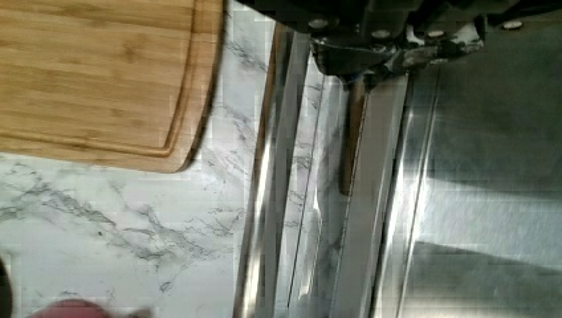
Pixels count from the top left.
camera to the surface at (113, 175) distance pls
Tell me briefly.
0.404 m or so.
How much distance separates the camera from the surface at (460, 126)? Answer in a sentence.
It's roughly 0.199 m from the lens.
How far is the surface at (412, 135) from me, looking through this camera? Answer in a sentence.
I'd estimate 0.200 m.
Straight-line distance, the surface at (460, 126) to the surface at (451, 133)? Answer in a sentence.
The distance is about 0.005 m.
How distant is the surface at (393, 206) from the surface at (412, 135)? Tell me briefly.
About 0.036 m apart.
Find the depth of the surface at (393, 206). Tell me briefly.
Roughly 0.201 m from the viewpoint.
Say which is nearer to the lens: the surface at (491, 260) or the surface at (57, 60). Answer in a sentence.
The nearer one is the surface at (491, 260).
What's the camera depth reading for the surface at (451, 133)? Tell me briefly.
0.199 m, roughly.
